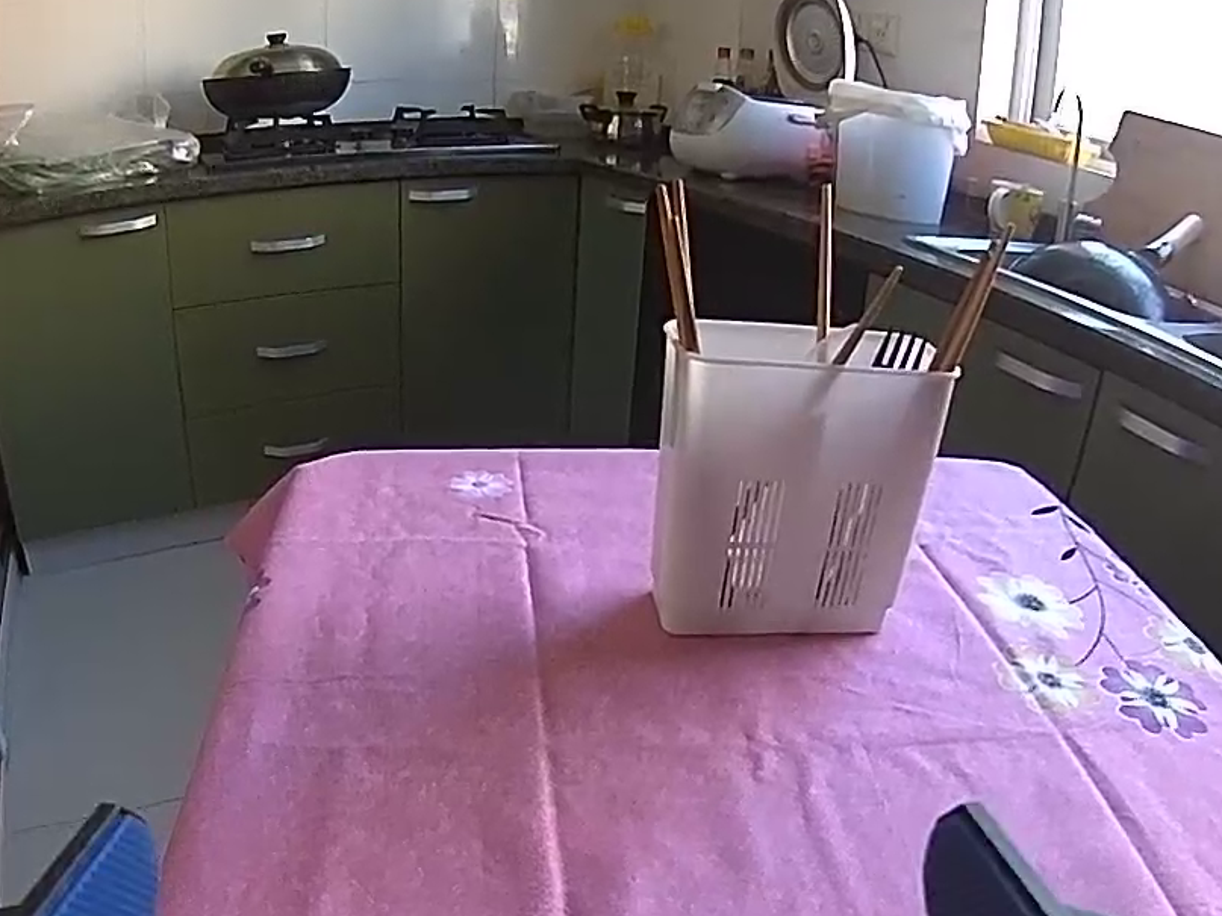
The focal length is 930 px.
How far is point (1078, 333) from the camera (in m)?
0.89
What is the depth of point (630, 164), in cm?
178.7
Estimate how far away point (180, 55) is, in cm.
187.0
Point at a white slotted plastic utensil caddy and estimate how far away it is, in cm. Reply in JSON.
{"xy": [795, 471], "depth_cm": 44.5}
